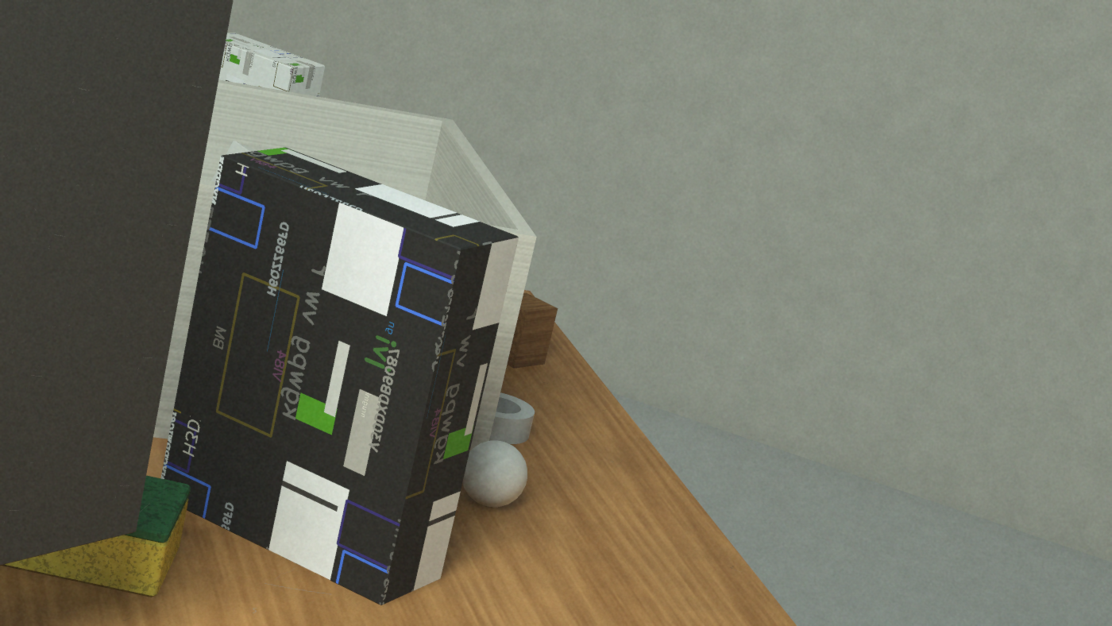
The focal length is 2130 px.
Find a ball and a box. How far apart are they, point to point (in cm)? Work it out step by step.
Ball: at (495, 473), depth ≈ 135.0 cm
Box: at (335, 369), depth ≈ 119.2 cm
Difference in the image plane ≈ 11.0 cm
Depth difference = 135.0 - 119.2 = 15.8 cm
Total distance = √(difference in the image plane² + depth difference²) = √(11.0² + 15.8²) = 19.3 cm
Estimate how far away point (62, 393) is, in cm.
97.4
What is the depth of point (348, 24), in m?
4.458
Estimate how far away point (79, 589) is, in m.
1.137
